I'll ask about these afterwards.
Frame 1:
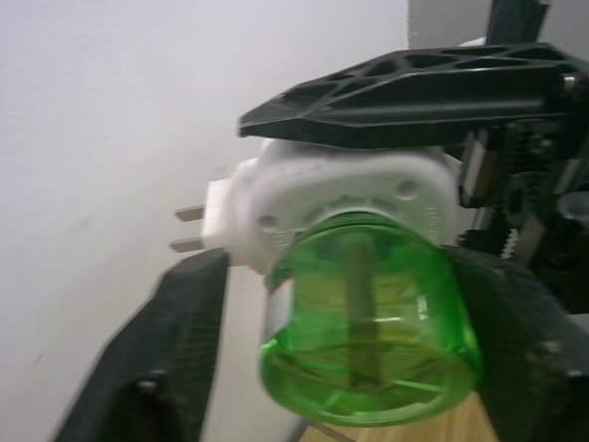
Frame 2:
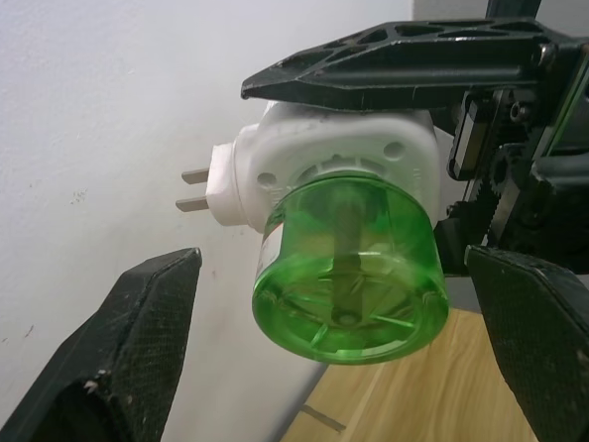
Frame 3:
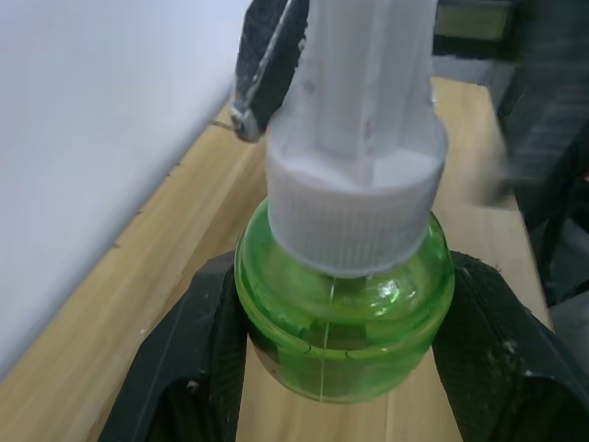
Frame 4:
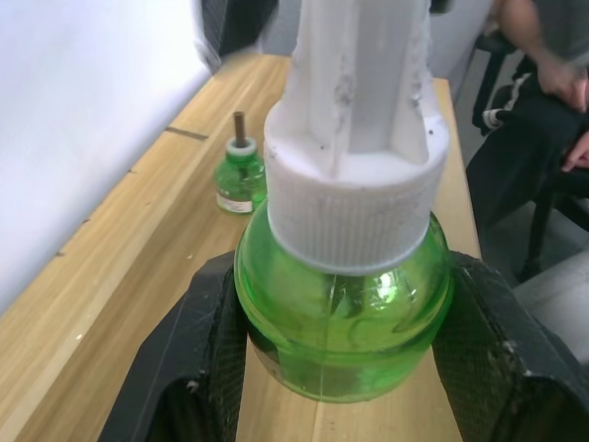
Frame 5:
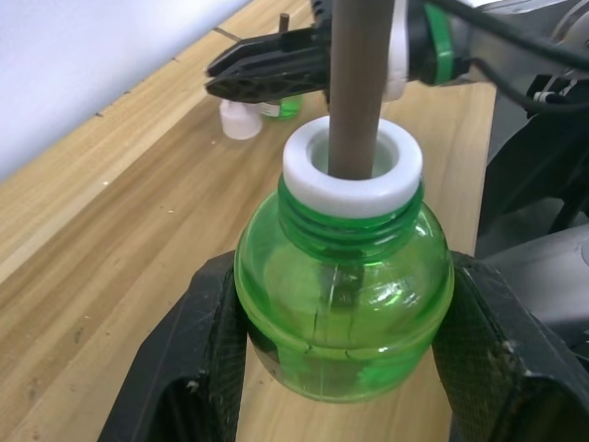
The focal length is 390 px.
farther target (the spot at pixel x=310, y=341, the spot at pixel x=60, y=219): the spot at pixel x=60, y=219
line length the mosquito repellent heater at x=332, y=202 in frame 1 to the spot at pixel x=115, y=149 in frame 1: 0.198 m
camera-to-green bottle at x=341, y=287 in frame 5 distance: 0.066 m
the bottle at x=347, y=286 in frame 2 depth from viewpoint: 0.088 m
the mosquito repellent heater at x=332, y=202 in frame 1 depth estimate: 0.092 m
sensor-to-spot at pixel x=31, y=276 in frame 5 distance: 0.199 m
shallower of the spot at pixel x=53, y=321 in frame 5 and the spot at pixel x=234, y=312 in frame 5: the spot at pixel x=234, y=312 in frame 5
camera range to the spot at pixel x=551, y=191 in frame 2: 0.088 m
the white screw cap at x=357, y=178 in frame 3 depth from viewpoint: 0.053 m
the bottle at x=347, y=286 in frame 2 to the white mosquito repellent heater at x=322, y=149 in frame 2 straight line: 0.035 m
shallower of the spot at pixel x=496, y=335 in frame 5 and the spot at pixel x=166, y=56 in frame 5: the spot at pixel x=496, y=335 in frame 5
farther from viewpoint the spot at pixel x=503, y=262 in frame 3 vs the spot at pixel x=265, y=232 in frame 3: the spot at pixel x=503, y=262 in frame 3
